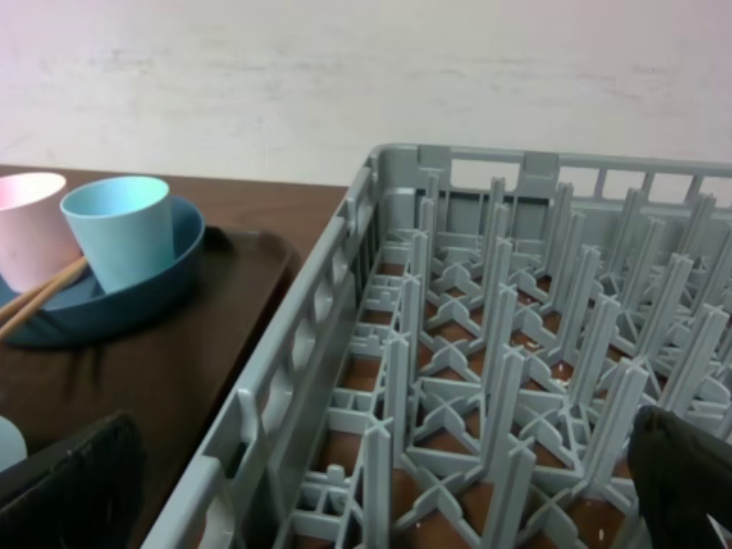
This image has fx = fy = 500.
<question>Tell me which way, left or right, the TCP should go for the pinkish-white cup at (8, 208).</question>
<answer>left</answer>
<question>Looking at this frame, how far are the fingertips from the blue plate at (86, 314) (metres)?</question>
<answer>0.312m</answer>
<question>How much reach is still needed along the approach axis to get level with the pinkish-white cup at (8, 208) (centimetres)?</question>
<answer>26.5cm</answer>
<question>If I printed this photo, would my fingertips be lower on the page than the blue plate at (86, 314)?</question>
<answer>yes</answer>
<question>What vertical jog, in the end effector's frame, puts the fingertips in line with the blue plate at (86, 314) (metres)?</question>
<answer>down: 0.095m</answer>
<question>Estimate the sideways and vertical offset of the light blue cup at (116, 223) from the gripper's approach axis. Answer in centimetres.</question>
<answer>left: 18.4cm / down: 4.1cm</answer>
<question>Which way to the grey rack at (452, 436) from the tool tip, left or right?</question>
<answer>right</answer>
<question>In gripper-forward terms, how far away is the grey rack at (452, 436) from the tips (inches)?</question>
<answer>5.9in</answer>
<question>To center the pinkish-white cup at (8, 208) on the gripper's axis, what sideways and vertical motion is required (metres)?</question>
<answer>left: 0.265m / down: 0.033m</answer>
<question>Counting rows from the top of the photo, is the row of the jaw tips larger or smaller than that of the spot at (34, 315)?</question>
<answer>larger</answer>
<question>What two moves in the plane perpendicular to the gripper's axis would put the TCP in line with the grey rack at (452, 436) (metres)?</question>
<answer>right: 0.044m / down: 0.134m</answer>
